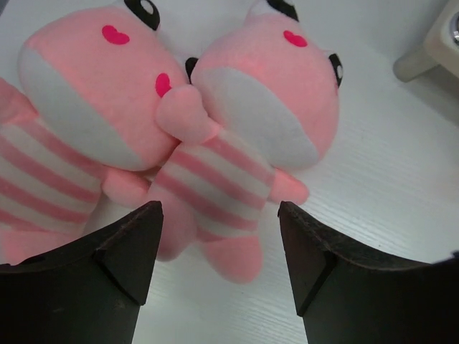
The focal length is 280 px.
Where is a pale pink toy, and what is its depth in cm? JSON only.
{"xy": [267, 84], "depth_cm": 16.1}
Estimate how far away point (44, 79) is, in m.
0.160
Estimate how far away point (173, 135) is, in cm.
18.2
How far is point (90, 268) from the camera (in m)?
0.075
